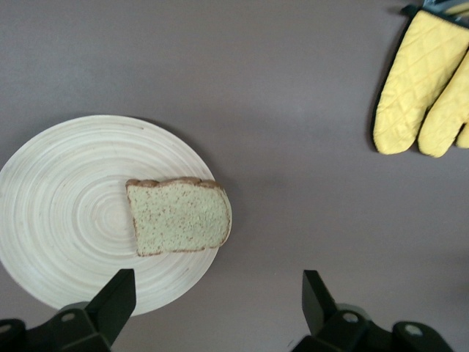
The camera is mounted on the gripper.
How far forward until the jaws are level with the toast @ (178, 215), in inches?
Approximately 9.7 inches.

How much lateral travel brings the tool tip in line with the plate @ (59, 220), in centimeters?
24.2 centimeters left.

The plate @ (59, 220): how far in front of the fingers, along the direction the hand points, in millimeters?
Approximately 235 millimeters.

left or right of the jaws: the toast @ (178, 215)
Left.

